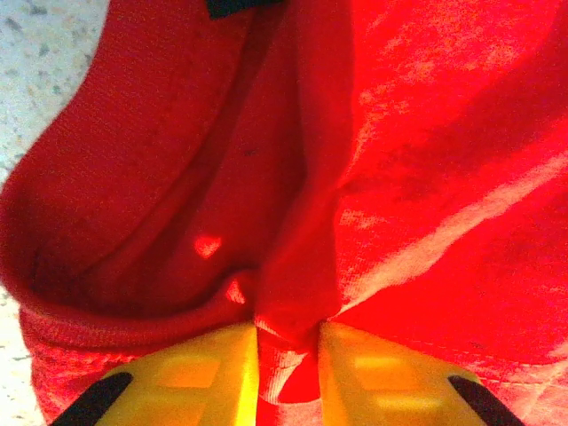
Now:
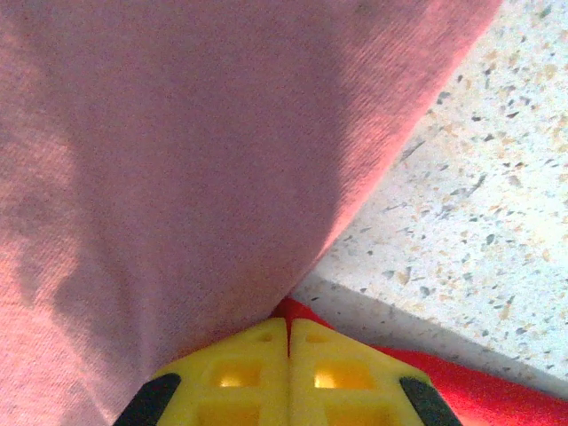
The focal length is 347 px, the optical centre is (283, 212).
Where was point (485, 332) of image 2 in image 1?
out of view
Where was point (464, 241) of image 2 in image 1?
out of view
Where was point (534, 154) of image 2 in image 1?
out of view
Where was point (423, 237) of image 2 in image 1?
out of view
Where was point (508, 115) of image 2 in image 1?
out of view
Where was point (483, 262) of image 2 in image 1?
out of view
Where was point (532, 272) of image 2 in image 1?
out of view
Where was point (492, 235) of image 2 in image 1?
out of view
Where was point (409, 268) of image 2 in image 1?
out of view
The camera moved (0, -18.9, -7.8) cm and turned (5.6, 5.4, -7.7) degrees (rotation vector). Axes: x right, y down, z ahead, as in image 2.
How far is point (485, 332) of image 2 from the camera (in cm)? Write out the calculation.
Match in image 1: out of view, so can't triangulate
Depth ≈ 11.9 cm
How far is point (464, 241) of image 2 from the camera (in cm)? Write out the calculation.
Match in image 1: out of view, so can't triangulate
Depth ≈ 10.8 cm
